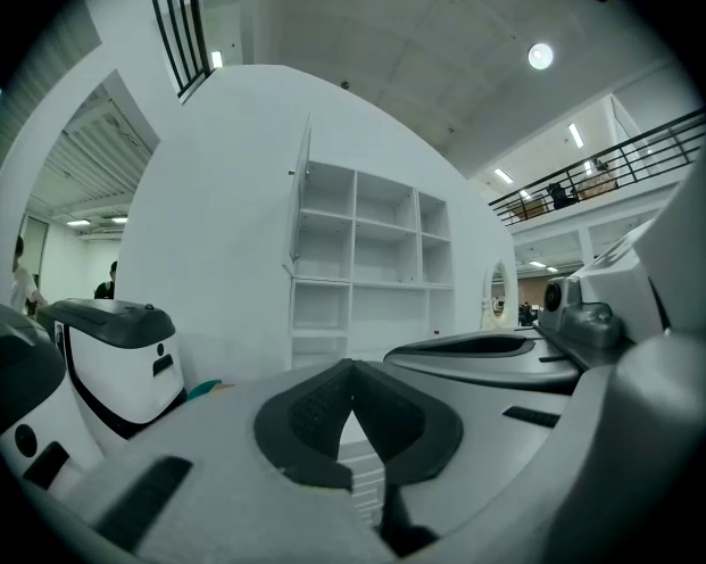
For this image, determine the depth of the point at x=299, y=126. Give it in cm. 101.8
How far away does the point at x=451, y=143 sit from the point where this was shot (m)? 3.506
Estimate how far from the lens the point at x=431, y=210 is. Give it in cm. 117.5
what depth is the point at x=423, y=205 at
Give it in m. 1.118
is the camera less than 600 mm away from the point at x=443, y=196 no
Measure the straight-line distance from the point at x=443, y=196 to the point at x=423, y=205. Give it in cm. 52.3
